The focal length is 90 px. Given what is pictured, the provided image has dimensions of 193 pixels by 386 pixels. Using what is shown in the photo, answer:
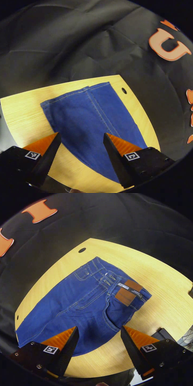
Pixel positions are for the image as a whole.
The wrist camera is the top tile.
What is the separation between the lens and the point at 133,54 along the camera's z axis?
1.887ft

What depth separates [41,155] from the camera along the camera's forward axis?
5.5 centimetres

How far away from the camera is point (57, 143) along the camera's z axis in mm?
115

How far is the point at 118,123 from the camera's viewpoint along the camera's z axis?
0.348 meters

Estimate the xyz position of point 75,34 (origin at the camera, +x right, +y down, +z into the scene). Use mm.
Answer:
(-113, -449, 397)

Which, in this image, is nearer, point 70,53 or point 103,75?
point 70,53

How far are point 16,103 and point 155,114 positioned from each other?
35.00 inches

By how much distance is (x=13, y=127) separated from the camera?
113mm

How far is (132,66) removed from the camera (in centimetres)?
63.0

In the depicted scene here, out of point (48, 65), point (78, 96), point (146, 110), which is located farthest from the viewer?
point (146, 110)

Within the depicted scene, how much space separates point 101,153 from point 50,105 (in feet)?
0.756

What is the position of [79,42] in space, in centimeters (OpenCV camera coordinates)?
(-10.5, -46.1, 51.8)

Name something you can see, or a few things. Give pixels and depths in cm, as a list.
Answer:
- cuffs (77, 90): 30.4 cm

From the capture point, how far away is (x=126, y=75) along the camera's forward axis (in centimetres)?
70.6

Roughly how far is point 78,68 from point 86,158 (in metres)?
0.776

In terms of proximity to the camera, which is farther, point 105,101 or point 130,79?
point 130,79

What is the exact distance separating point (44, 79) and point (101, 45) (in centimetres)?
61.3

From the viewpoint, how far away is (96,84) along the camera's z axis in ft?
1.372
